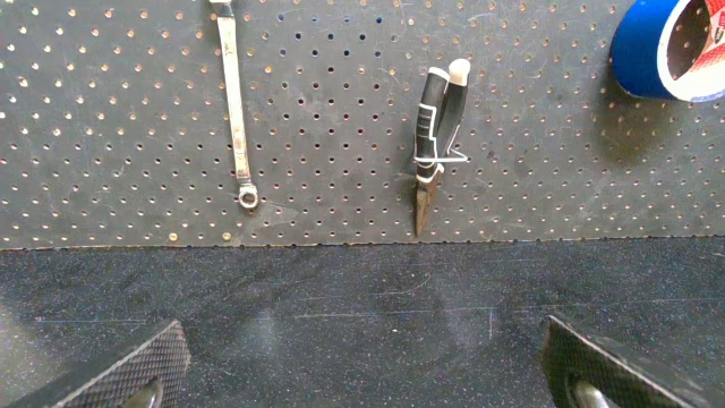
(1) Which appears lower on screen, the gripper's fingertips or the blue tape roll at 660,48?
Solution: the gripper's fingertips
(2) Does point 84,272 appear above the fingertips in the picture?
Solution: yes
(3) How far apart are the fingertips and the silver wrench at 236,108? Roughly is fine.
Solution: approx. 10 in
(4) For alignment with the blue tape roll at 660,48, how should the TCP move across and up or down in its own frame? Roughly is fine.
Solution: right 9 in, then up 2 in
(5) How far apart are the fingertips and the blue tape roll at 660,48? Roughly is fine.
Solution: approx. 13 in
